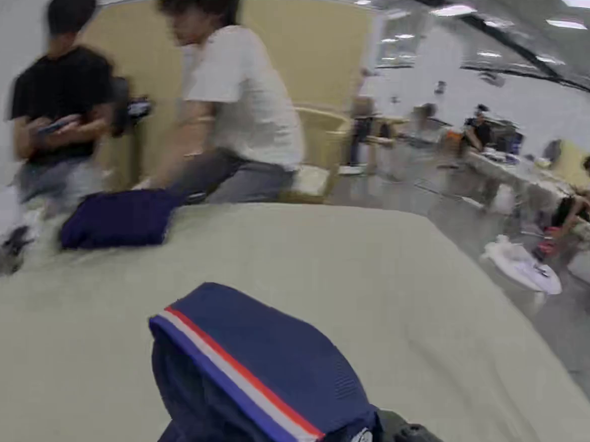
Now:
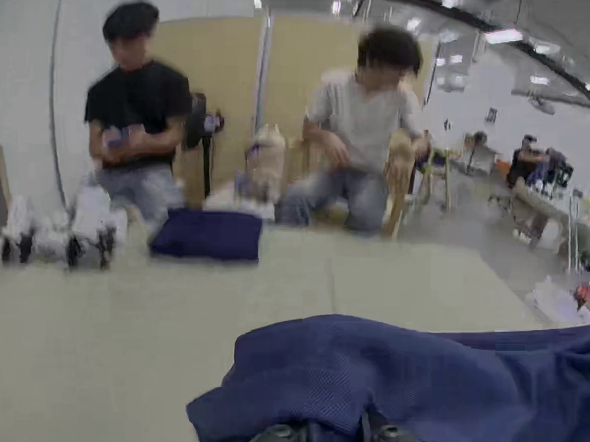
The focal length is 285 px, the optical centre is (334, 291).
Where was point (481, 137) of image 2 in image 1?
[429, 109]
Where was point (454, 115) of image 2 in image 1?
[402, 90]
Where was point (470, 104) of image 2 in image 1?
[418, 78]
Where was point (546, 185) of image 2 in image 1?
[498, 153]
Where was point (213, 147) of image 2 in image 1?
[143, 133]
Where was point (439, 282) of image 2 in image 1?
[371, 251]
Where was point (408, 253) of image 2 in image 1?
[338, 223]
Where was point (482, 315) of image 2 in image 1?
[420, 284]
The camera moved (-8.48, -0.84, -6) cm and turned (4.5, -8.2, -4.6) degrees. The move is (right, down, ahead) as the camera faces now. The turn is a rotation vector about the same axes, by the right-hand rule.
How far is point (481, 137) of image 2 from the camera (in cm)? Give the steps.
Same point in image 1: (429, 109)
Lens distortion: too large to triangulate
Depth ≈ 568.2 cm
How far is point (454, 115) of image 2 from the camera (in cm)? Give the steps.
Same point in image 1: (402, 90)
Lens distortion: too large to triangulate
Depth ≈ 577.8 cm
